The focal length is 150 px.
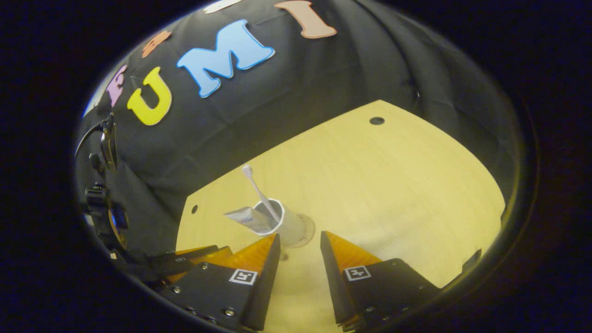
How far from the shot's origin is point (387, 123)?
395 millimetres

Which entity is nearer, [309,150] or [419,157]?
[419,157]

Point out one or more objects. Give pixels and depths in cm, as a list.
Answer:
- cup (290, 225): 24.6 cm
- pale round coaster (309, 230): 29.7 cm

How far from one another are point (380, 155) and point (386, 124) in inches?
6.70

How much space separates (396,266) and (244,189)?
0.501 metres

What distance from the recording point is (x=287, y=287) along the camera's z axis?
22.5cm

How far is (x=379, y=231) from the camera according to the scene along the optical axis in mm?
227

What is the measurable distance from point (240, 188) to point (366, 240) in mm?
442

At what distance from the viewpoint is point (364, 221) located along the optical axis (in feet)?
0.838

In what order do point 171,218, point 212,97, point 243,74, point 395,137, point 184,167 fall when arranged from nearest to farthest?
point 395,137
point 243,74
point 212,97
point 184,167
point 171,218

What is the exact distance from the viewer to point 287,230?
0.244 meters

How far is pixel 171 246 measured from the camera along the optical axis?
625mm

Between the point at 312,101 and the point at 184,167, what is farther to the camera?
the point at 184,167

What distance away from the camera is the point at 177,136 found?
1.809 feet

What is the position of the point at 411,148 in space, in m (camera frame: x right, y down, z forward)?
(0.307, -0.095, 0.294)

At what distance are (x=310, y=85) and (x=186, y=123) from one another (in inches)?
22.07

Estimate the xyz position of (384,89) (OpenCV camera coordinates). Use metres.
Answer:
(0.433, -0.488, 0.491)

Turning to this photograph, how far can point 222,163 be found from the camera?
70.9 centimetres
